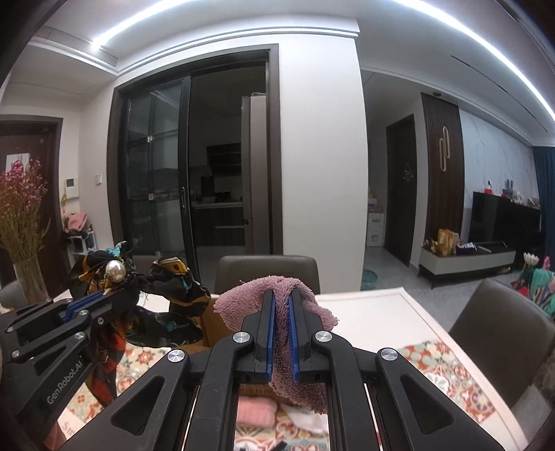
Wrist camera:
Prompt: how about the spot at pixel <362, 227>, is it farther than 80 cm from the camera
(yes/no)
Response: Yes.

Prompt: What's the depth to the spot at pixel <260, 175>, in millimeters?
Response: ~1544 mm.

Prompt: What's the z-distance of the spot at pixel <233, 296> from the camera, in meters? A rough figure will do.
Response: ~0.14 m.

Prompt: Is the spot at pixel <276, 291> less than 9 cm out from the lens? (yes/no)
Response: No.

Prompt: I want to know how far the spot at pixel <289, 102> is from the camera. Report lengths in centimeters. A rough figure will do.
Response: ~124 cm.

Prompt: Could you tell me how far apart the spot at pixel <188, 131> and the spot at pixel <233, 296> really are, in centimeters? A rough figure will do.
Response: ~170 cm.

